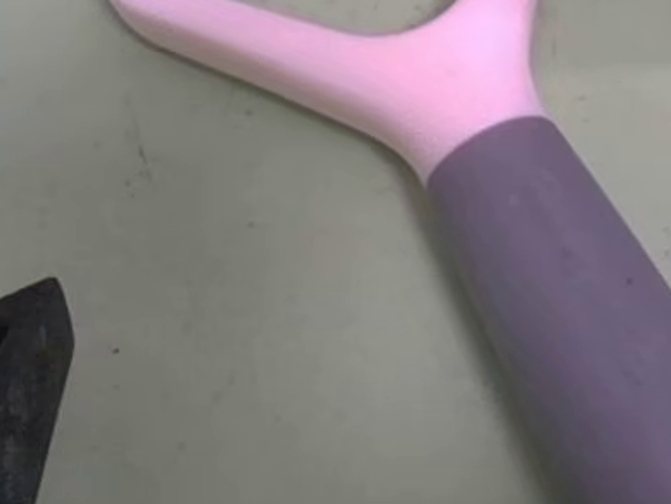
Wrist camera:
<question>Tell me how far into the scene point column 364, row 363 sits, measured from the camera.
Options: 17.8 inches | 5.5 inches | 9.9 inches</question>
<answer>5.5 inches</answer>
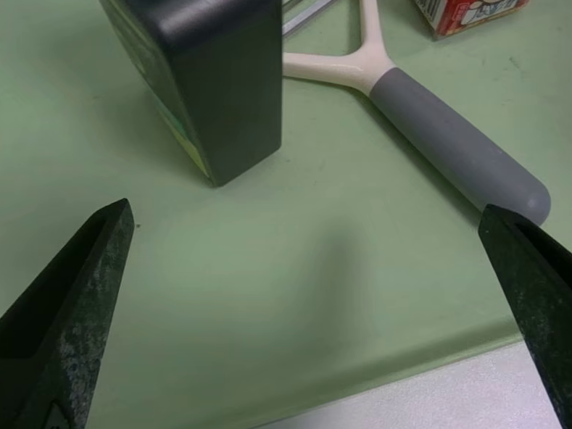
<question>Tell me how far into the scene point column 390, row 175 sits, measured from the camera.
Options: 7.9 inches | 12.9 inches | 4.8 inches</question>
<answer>7.9 inches</answer>
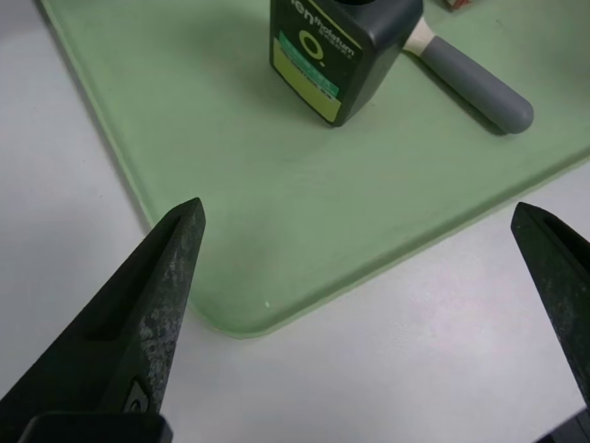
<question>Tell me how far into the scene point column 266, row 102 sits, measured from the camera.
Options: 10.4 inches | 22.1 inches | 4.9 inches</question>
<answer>10.4 inches</answer>
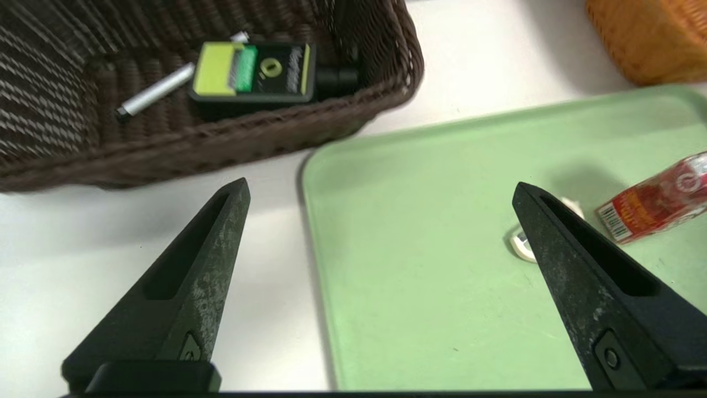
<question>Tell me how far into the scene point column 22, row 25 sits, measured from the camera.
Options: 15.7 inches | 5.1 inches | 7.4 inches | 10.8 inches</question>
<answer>10.8 inches</answer>
